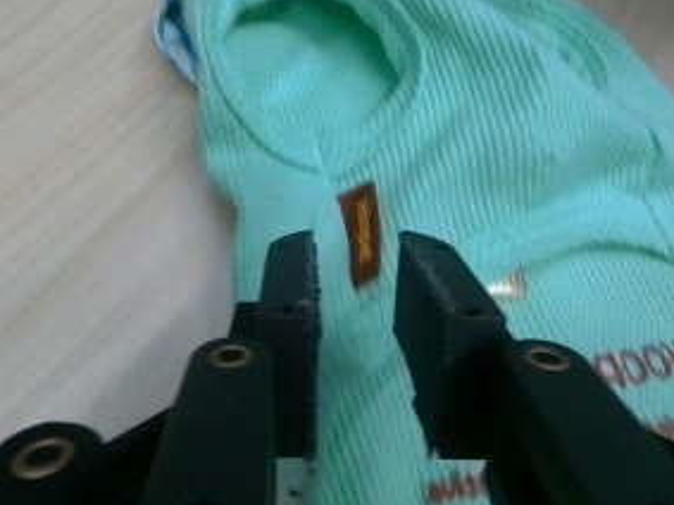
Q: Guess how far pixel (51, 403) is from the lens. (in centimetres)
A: 13
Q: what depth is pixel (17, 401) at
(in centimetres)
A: 13
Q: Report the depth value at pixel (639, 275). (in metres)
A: 0.16
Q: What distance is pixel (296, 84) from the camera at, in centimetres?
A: 17
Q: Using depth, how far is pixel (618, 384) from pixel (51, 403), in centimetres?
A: 15
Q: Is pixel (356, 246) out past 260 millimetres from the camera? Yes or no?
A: No.
